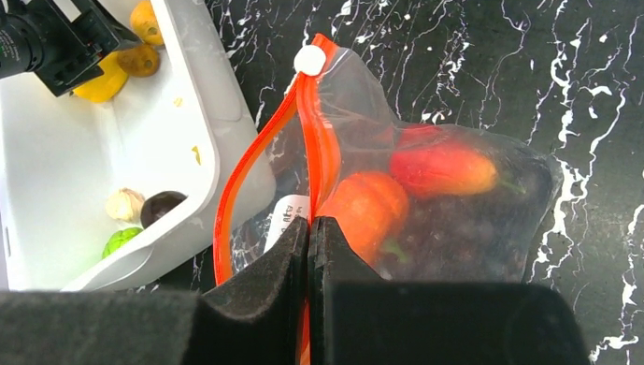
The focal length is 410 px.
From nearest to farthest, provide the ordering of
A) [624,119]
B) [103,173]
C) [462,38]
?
[624,119] → [462,38] → [103,173]

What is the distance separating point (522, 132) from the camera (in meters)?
0.364

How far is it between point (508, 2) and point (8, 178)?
599 mm

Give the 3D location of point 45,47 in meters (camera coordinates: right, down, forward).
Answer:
(-0.296, -0.145, 0.435)

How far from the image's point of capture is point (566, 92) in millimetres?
351

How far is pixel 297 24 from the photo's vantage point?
1.660 ft

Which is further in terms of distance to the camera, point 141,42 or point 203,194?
point 141,42

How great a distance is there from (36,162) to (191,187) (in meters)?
0.203

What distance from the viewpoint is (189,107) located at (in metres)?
0.365

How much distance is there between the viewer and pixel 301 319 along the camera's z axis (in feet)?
0.386

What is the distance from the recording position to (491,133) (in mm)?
377

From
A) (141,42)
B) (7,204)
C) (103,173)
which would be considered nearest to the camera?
(7,204)

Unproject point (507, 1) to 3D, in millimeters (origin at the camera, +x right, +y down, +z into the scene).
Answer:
(182, -178, 388)

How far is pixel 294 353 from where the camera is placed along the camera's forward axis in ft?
0.339

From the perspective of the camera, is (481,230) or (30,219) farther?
(30,219)

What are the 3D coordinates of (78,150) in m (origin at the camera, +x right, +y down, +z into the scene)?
(-0.355, -0.047, 0.598)

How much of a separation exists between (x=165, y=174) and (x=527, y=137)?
0.456 m

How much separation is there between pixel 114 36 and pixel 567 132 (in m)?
0.489

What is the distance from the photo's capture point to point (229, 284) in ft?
0.283

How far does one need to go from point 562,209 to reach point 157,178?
1.639 ft

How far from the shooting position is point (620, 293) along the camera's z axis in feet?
1.023

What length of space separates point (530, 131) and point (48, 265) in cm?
54.3

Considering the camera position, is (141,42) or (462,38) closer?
(462,38)
